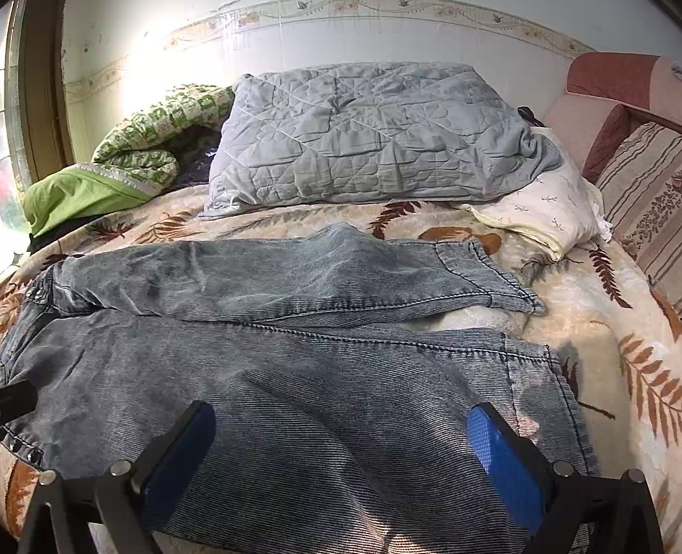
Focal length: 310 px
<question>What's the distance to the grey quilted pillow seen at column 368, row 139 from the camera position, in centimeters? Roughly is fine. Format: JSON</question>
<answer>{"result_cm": 45}</answer>
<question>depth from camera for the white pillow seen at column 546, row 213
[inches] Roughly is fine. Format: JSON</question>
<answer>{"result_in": 14}</answer>
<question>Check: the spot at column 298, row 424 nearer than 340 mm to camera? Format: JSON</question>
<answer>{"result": true}</answer>
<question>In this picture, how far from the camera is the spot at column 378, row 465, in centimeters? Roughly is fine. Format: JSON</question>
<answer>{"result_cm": 14}</answer>
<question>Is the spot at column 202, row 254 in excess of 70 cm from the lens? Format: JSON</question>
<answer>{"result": false}</answer>
